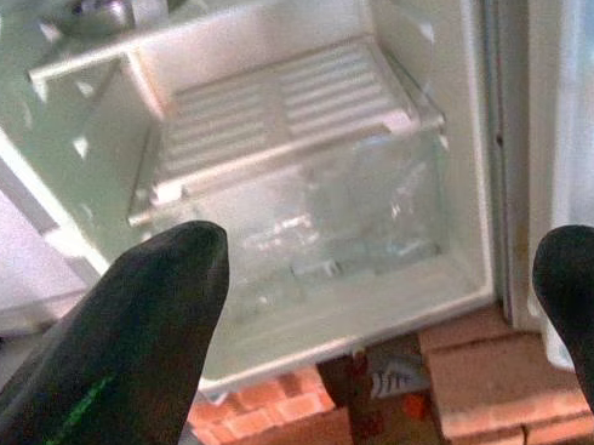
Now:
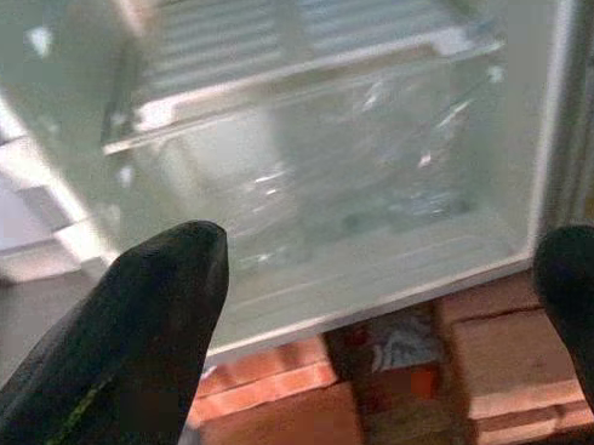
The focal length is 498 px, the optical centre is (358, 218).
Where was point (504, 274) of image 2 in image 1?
[470, 308]
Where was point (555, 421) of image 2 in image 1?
[522, 439]
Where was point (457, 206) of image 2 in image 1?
[427, 250]
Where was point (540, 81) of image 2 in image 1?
[471, 151]
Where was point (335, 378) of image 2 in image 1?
[333, 404]
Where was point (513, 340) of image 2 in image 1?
[478, 366]
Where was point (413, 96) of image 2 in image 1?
[376, 163]
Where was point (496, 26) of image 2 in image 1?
[436, 106]
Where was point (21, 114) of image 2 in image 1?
[66, 206]
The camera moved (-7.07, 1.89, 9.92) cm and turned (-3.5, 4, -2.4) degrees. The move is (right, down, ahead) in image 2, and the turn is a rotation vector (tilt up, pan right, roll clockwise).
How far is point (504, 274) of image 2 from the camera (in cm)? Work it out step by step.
Match in image 1: (470, 308)
Lens distortion: small
Without the rotation = (470, 308) rotated by (3.5, -4, 2.4) degrees = (430, 280)
Shift in x = 430 − 504 = -74 px
Pixels from centre = 430 − 358 = 72 px
Depth = (focal length × move right − pixels from centre × move ahead) / shift = (498 × (-7.07) − 72 × 9.92) / (-74) = (-3520.86 − 714.24) / (-74) = -4235.1 / (-74) = 57.2 cm
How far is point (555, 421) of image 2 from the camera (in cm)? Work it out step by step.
Match in image 1: (522, 439)
Lens distortion: small
Without the rotation = (522, 439) rotated by (3.5, -4, 2.4) degrees = (472, 405)
Shift in x = 472 − 555 = -83 px
Pixels from centre = 472 − 358 = 114 px
Depth = (focal length × move right − pixels from centre × move ahead) / shift = (498 × (-7.07) − 114 × 9.92) / (-83) = (-3520.86 − 1130.88) / (-83) = -4651.74 / (-83) = 56.0 cm
